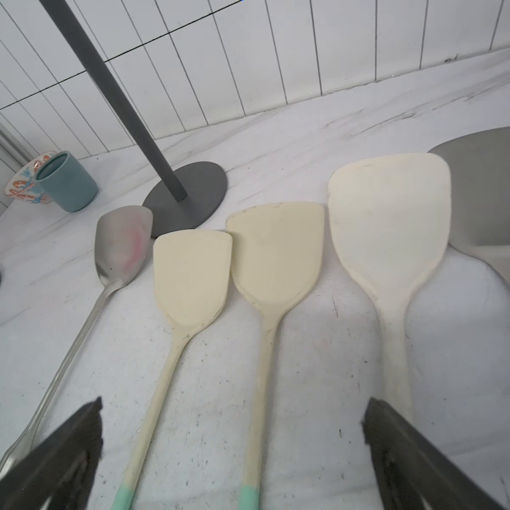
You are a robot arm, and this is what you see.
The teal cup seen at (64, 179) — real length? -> 10 cm
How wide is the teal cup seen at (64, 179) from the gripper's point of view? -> 7 cm
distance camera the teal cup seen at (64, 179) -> 47 cm
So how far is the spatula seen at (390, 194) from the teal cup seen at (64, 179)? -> 47 cm
